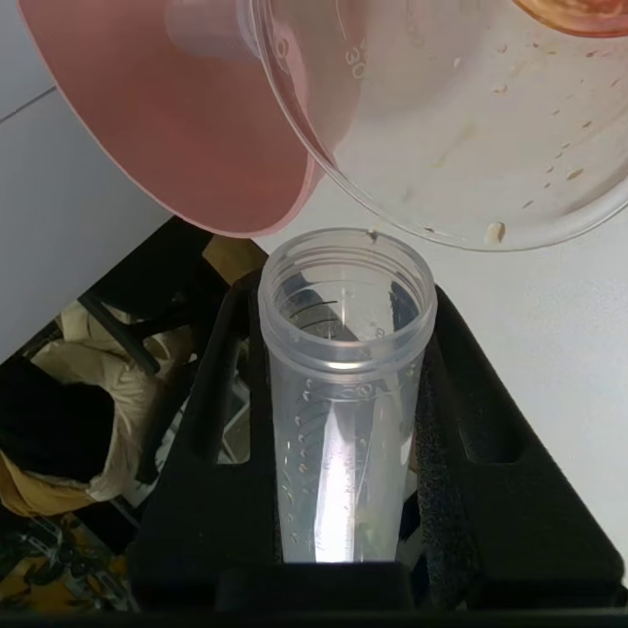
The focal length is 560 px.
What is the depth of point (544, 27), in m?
0.18
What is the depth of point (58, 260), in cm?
61.7
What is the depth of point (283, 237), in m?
0.37
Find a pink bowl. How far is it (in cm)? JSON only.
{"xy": [180, 114], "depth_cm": 27.0}
